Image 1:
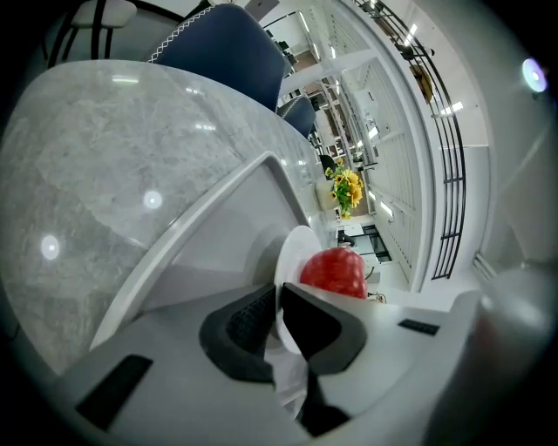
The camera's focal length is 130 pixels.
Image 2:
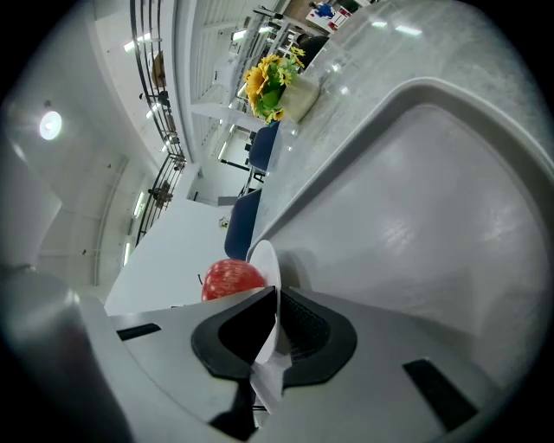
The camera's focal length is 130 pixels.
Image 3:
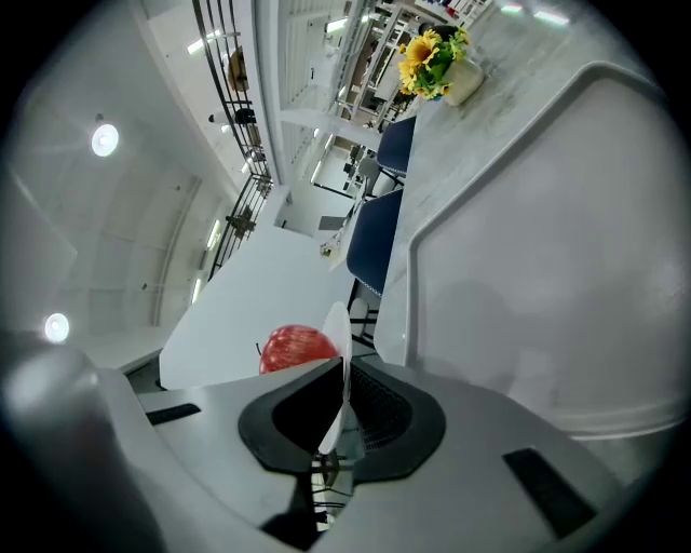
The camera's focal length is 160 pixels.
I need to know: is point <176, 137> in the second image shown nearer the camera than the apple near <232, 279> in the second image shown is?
no
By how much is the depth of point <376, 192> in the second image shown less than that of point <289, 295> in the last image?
2631 mm
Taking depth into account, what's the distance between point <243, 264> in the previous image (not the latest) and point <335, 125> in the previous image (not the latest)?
231 mm
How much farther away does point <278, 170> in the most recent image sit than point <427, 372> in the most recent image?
3242 mm
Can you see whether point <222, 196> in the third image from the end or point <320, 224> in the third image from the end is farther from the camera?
point <320, 224> in the third image from the end
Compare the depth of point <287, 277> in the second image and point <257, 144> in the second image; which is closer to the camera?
point <287, 277> in the second image
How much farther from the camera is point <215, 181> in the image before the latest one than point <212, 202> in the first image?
4929 mm
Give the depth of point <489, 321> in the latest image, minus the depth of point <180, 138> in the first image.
37 mm
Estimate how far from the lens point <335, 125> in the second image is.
155 mm
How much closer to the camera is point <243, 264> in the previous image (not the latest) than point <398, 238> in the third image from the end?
3284 mm
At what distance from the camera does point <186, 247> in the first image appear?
69 mm
